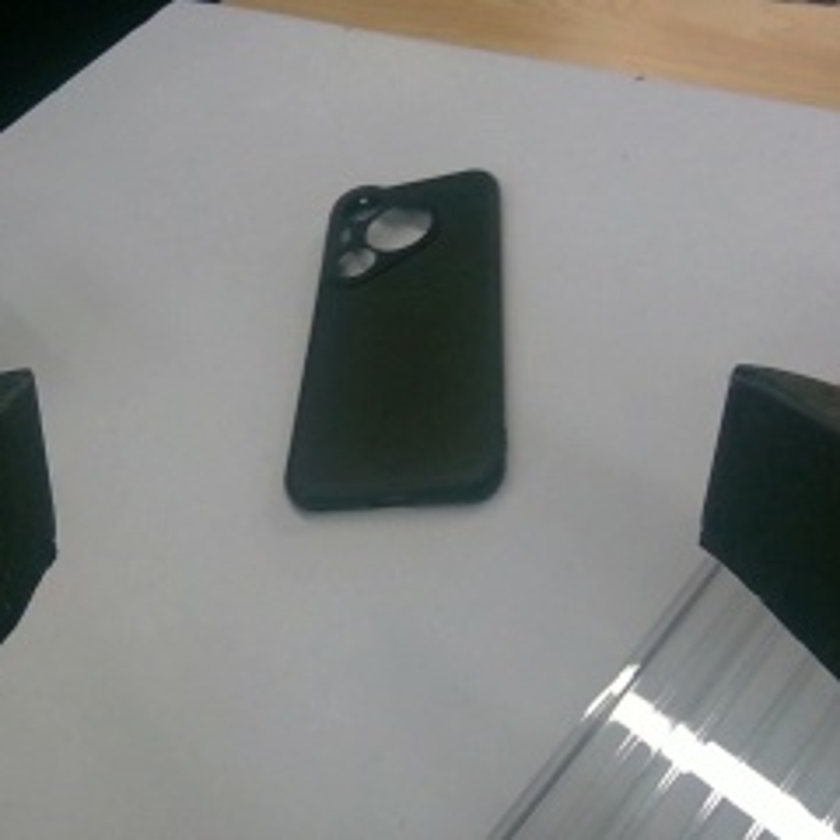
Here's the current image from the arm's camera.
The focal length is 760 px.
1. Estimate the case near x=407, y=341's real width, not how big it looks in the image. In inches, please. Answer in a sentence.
The real-world width of the case near x=407, y=341 is close to 3.0 in.
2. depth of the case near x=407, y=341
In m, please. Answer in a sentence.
The camera is separated from the case near x=407, y=341 by 0.289 m.
